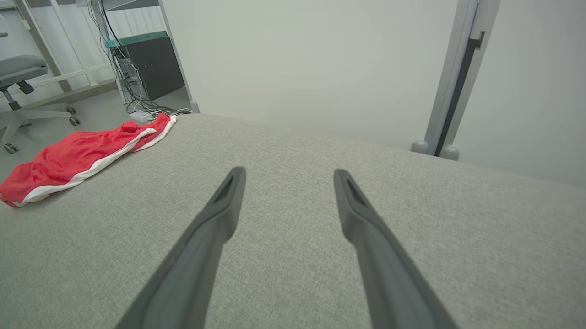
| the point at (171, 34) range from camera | 89.7 centimetres |
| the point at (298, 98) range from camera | 72.5 centimetres |
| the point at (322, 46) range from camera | 59.7 centimetres |
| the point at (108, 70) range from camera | 244.1 centimetres |
